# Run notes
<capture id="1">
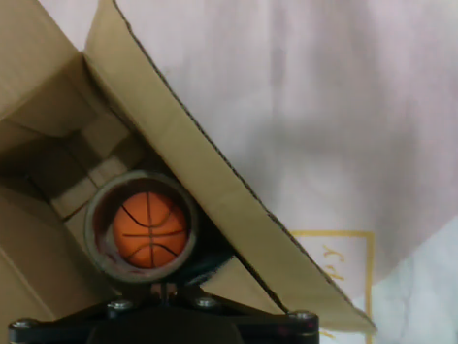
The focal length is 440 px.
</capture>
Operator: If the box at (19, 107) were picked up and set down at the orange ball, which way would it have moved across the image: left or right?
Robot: right
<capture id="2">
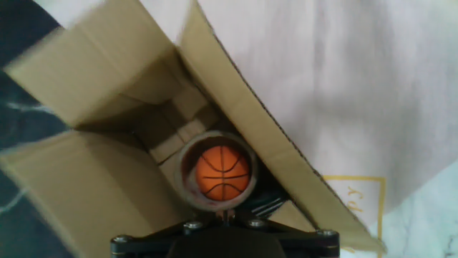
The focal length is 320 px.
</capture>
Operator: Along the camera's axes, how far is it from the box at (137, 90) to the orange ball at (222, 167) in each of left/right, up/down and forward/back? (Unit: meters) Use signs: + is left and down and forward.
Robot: -0.070, 0.073, 0.055
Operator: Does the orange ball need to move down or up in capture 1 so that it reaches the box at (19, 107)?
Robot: up
